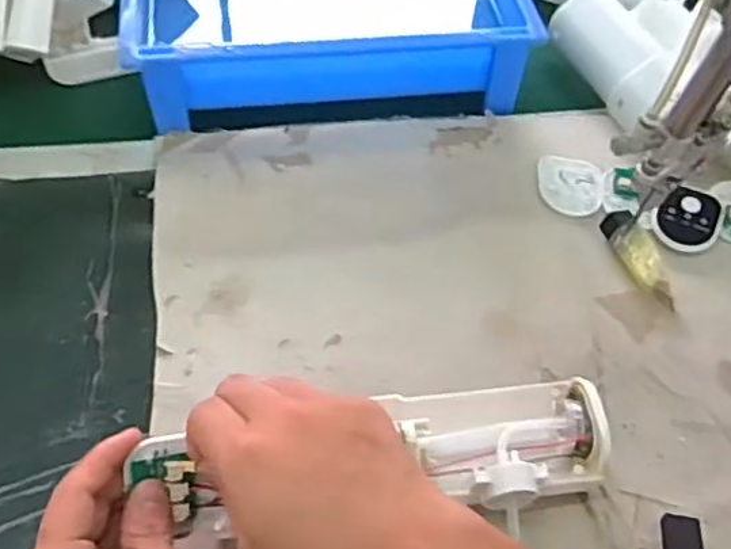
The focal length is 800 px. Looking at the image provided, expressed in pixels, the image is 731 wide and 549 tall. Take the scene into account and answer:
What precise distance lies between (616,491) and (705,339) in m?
0.142

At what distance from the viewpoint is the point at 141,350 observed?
20.01 inches

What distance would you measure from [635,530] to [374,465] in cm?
18.4

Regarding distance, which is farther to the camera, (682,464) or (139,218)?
(139,218)

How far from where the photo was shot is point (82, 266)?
0.552 m

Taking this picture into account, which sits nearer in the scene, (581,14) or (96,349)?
(96,349)

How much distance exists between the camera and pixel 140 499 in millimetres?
377

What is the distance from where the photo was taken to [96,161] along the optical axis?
61.4 cm

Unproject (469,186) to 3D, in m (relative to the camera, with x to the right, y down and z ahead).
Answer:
(0.077, -0.065, 0.591)

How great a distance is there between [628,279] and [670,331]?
0.149 ft

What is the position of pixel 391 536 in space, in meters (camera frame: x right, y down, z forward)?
(0.010, 0.103, 0.314)

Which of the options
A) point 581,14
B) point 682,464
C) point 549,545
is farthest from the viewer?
point 581,14

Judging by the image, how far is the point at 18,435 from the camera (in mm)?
472

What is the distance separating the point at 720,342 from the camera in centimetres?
52.8

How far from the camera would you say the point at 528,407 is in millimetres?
451

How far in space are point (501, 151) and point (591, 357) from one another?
197mm

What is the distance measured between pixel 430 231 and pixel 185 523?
0.870 ft

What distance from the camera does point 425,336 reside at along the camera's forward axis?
1.695 feet

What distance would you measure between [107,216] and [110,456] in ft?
0.804

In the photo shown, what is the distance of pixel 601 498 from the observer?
445mm

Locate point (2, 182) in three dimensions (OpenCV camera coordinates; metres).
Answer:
(-0.259, -0.066, 0.596)

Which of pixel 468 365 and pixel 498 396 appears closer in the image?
pixel 498 396

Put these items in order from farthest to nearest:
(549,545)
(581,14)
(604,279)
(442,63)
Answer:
(581,14), (442,63), (604,279), (549,545)
